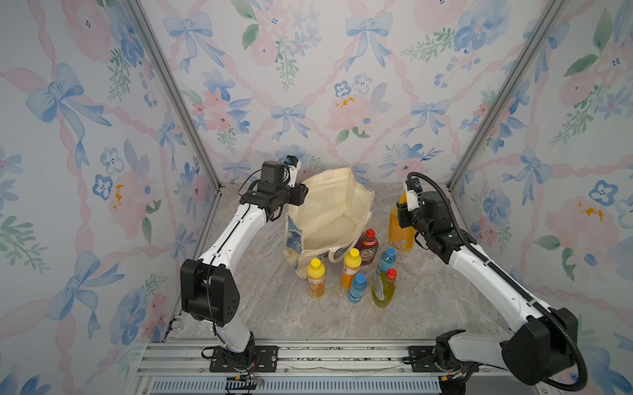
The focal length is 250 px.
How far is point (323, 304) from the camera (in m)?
0.868
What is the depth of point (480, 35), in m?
0.780
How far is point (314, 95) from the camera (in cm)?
93.6
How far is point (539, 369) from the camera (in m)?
0.404
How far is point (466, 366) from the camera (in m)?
0.744
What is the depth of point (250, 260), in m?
0.973
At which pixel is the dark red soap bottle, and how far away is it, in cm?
(367, 248), 87.2 cm
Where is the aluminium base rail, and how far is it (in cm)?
(306, 367), 74.9 cm
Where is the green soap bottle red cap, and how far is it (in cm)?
(383, 288), 78.2 cm
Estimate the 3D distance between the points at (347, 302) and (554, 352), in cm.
54.8
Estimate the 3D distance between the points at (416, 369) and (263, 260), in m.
0.631
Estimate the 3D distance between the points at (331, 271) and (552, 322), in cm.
64.3
